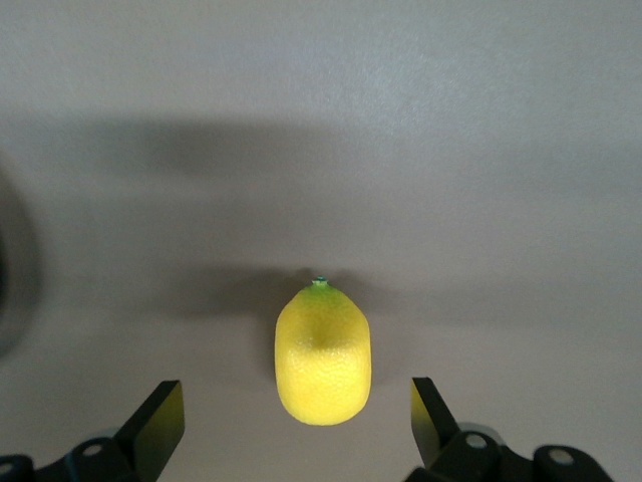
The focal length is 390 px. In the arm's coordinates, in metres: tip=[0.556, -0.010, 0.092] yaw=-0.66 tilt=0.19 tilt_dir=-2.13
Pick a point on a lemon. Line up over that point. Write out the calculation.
Lemon: pixel (322, 340)
Going straight down, the gripper lands at: (301, 310)
Gap right in the picture ≈ 0.011 m
Gap up in the picture ≈ -0.011 m
Picture right, in the arm's axes = (cos(yaw), sin(yaw)) = (cos(-0.66), sin(-0.66)) = (0.790, -0.613)
Picture up, in the arm's axes = (-sin(yaw), cos(yaw)) = (0.613, 0.790)
Move = gap right · picture right + gap up · picture up = 0.011 · (0.790, -0.613) + (-0.011) · (0.613, 0.790) = (0.002, -0.015) m
Goal = tip + move = (0.556, -0.010) + (0.002, -0.015) = (0.558, -0.025) m
Length of the move = √(0.002² + (-0.015)²) = 0.015 m
Lined up before the move (within 0.02 m)? 0.015 < 0.02, so yes
